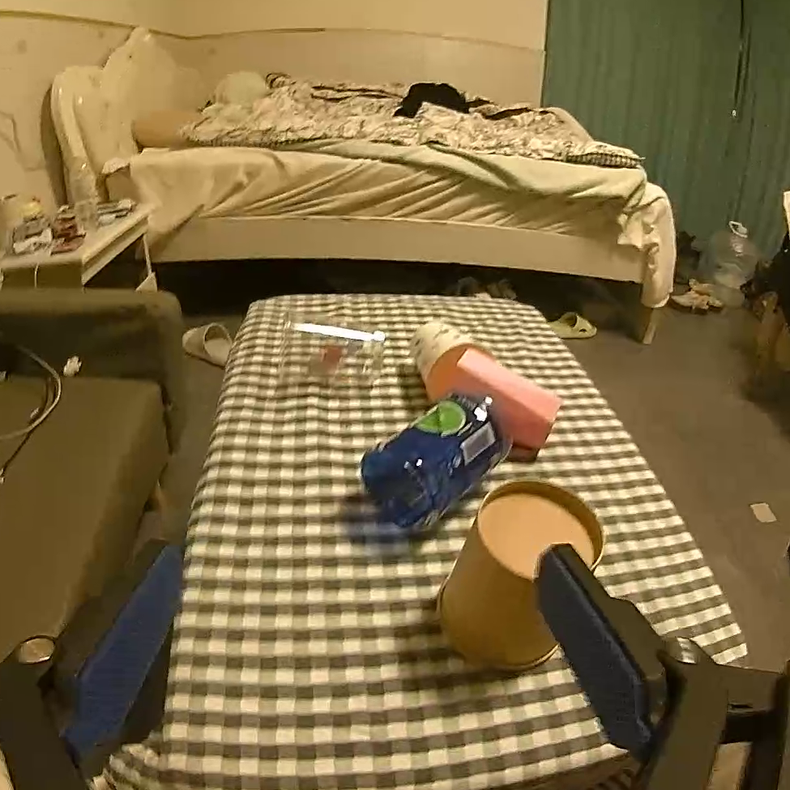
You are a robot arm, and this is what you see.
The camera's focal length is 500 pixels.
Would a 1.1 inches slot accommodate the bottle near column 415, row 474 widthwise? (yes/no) No
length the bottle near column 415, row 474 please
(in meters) 0.106 meters
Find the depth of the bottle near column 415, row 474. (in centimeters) 31.7 centimeters
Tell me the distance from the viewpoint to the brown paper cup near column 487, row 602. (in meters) 0.244 meters
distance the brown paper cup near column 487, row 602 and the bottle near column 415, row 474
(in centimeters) 10.0 centimeters
